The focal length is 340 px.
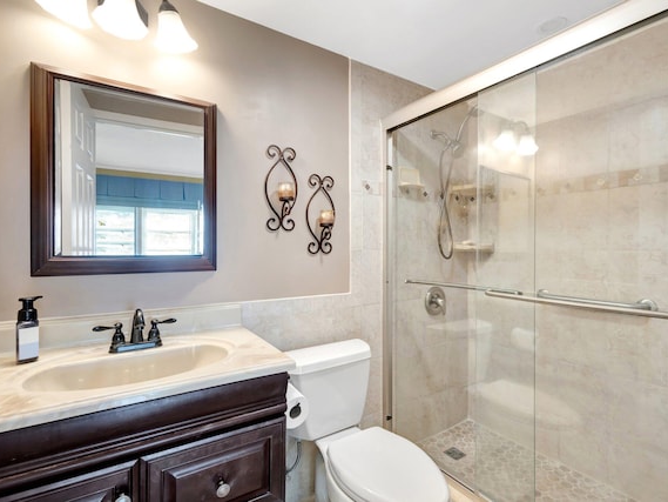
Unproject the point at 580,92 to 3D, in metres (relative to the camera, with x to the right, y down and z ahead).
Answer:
(1.31, -0.84, 1.74)

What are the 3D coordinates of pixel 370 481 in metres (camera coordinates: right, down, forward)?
(0.13, 0.82, 1.20)

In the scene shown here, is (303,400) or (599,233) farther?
(599,233)

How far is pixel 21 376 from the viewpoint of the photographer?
98cm

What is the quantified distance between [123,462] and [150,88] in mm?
1285

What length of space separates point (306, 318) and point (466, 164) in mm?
1266

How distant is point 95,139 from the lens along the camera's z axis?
129 cm

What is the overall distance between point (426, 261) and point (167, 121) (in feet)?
5.02

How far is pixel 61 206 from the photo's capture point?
1.23 meters

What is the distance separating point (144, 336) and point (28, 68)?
3.26 ft

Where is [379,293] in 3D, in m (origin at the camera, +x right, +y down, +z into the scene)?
(0.27, 0.25, 1.99)

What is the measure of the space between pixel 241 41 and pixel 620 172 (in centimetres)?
193

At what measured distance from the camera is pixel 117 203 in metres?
1.31

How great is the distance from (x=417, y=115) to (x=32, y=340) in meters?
1.84

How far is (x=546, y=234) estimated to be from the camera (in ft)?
6.17

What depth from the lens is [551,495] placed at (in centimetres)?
167

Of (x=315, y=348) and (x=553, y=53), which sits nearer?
(x=553, y=53)

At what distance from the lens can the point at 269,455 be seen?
108cm

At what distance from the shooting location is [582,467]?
1.77m

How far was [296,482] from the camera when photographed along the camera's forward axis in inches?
64.8
